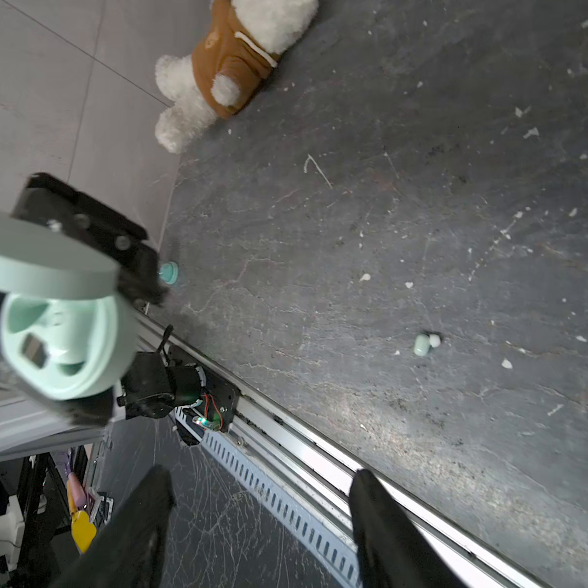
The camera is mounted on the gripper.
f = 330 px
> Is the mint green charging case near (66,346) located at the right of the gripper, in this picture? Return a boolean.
false
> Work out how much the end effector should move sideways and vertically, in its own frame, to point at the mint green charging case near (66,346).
Shift 5.9 centimetres to the left and 2.8 centimetres up.
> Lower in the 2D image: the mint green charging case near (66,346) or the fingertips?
The fingertips are lower in the 2D image.
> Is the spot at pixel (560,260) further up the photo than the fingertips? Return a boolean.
True.
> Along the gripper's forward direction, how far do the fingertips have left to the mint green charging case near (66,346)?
2.3 centimetres more.
